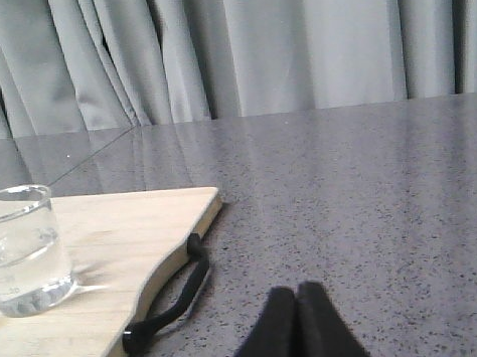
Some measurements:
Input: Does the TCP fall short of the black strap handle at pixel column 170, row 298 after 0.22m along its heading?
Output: No
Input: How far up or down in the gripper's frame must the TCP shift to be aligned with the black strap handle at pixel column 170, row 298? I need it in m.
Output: Down 0.101m
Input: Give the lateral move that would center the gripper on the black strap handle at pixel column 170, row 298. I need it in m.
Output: Left 0.079m
